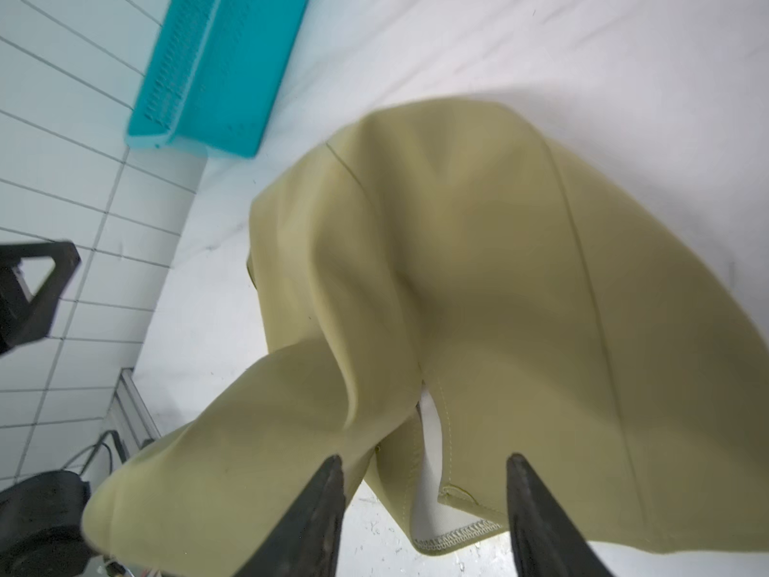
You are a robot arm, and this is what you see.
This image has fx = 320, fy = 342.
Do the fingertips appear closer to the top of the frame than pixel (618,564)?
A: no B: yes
B: yes
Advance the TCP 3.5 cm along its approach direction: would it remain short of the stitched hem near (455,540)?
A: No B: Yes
B: Yes
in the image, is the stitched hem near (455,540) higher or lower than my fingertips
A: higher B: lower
B: lower
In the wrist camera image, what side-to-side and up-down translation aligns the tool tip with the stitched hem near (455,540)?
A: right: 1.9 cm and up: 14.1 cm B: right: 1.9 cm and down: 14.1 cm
B: right: 1.9 cm and down: 14.1 cm
